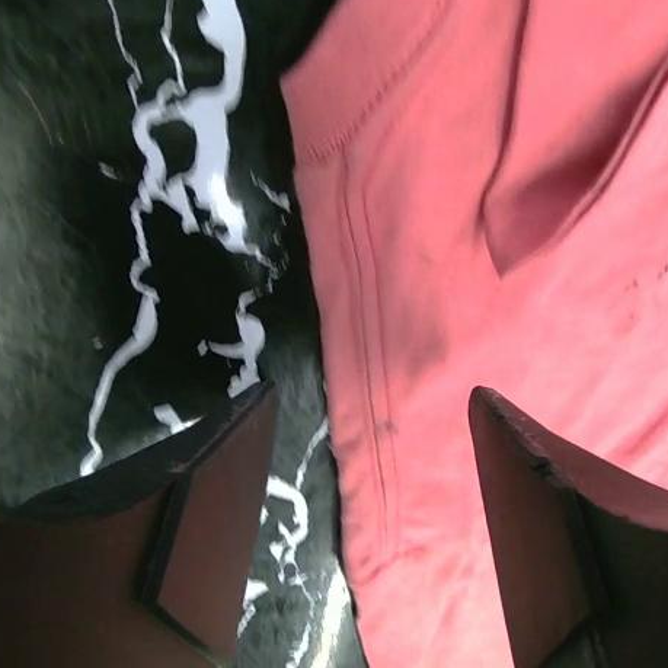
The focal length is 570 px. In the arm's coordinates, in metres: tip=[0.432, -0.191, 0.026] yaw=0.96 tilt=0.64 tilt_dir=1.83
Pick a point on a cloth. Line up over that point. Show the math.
Cloth: at (568, 173)
Going straight down, the gripper lands at: (355, 381)
Offset right in the image ≈ 0.057 m
Offset up in the image ≈ 0.055 m
Image right, in the arm's axes = (cos(yaw), sin(yaw)) = (cos(0.96), sin(0.96)) = (0.574, 0.819)
Image up, in the arm's axes = (-sin(yaw), cos(yaw)) = (-0.819, 0.574)
Move = offset right × image right + offset up × image up = 0.057 × (0.574, 0.819) + 0.055 × (-0.819, 0.574) = (-0.012, 0.078) m
Target = tip + move = (0.432, -0.191) + (-0.012, 0.078) = (0.420, -0.113) m
Distance to move = √((-0.012)² + 0.078²) = 0.079 m
Lined up before moving (within 0.02 m)? 0.079 ≥ 0.02, so no
